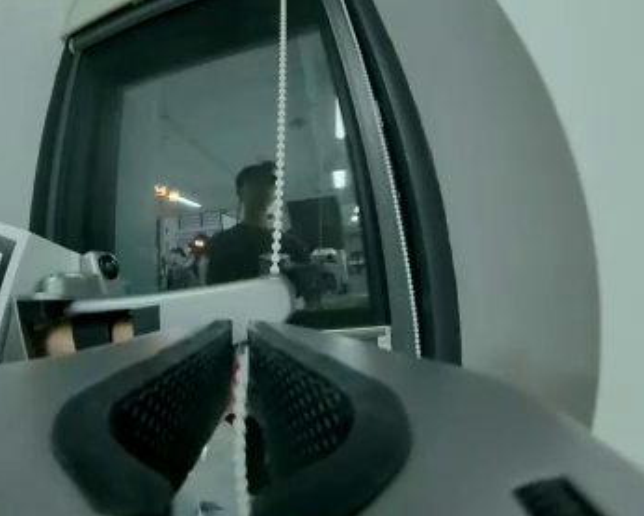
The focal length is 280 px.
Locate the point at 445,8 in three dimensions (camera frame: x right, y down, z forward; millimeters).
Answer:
(137, -218, 204)

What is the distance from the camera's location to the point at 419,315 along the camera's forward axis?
0.415 meters

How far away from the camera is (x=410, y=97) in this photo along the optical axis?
372 mm

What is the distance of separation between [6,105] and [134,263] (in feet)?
1.570

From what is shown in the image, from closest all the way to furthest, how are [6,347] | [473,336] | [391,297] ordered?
[6,347]
[473,336]
[391,297]

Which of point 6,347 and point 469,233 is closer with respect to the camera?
point 6,347

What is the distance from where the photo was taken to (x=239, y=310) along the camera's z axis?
5.00 inches

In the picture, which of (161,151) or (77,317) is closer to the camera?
(77,317)

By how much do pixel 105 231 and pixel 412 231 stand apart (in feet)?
1.793

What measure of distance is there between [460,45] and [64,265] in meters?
0.352

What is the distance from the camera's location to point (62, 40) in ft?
1.236

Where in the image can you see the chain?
(280, 73)

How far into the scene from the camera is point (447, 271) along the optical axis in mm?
374

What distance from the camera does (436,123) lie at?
1.077 ft

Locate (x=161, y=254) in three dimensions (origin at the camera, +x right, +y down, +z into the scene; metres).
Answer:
(-0.279, 0.006, 0.450)

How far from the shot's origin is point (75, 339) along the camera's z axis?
0.105m

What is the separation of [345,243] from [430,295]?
13.6 centimetres

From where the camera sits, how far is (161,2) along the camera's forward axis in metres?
0.387
